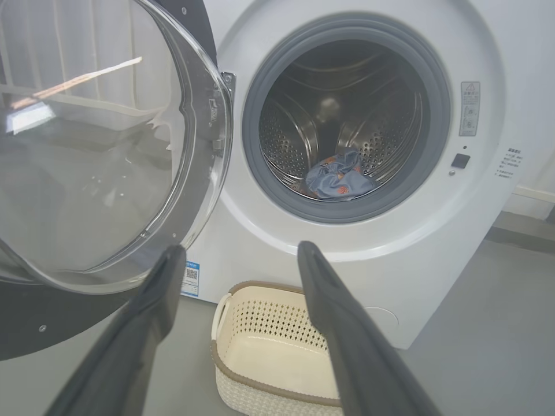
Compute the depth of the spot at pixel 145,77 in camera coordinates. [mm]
about 265 mm
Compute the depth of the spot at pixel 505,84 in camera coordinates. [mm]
about 404 mm
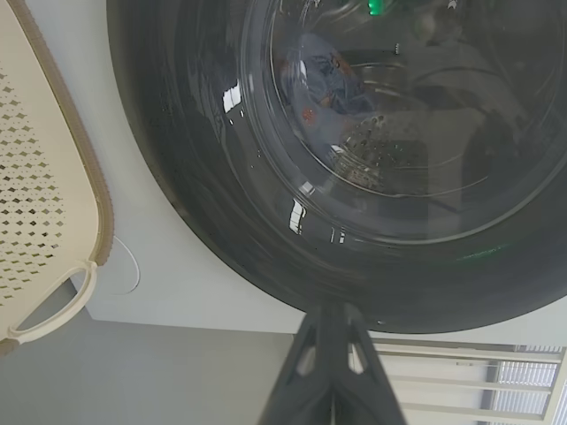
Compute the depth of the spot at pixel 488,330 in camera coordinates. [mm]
about 455 mm
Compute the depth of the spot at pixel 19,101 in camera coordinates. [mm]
about 440 mm
